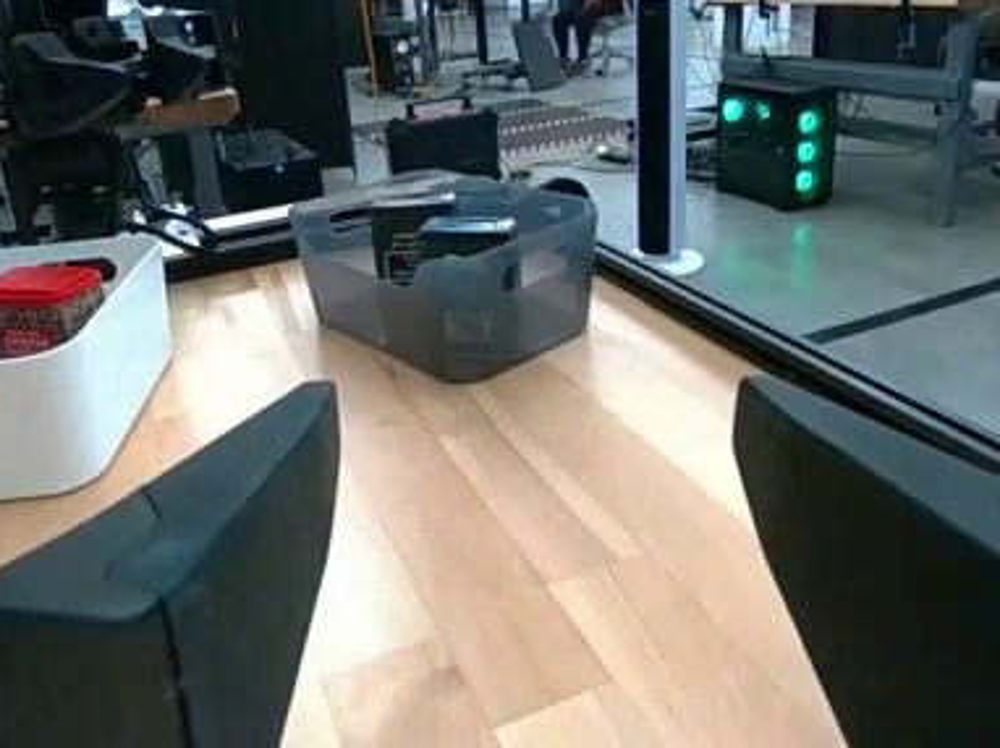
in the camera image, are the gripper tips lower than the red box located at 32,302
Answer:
Yes.
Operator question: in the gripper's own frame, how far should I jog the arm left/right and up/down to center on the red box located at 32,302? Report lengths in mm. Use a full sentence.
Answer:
Aligning the claw with the red box located at 32,302 in the gripper frame takes 247 mm left and 126 mm down.
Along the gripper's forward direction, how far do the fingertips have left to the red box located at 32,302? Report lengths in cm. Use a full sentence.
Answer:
For the fingertips to be even with the red box located at 32,302, the arm must advance 34.5 cm.
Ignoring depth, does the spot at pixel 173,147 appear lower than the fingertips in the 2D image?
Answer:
No.
